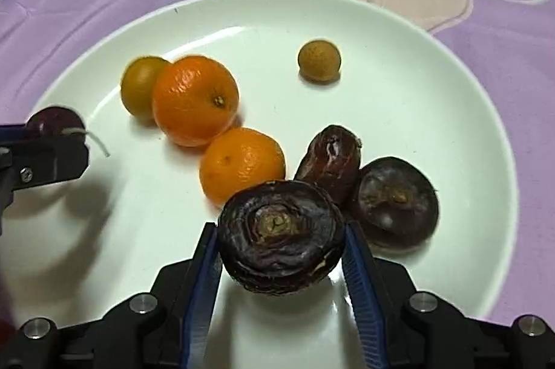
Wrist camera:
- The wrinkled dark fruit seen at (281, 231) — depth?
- Around 11.0 centimetres.
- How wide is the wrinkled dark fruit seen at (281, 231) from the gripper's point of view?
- I'd put it at 3.8 centimetres.
